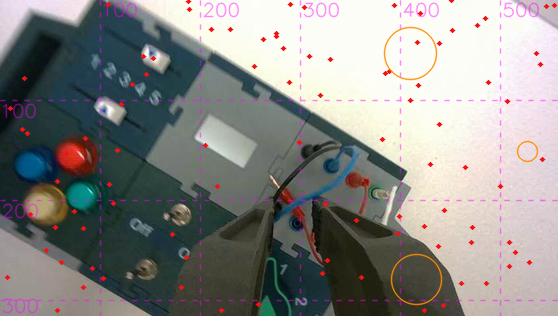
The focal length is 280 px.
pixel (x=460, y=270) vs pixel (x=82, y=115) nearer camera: Pixel (x=82, y=115).
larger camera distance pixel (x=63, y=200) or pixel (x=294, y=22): Pixel (x=294, y=22).
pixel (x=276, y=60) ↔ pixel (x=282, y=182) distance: 16.0 centimeters.
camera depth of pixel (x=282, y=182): 24.0 centimeters.
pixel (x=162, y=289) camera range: 23.6 centimeters.
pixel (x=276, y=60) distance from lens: 32.7 centimeters.
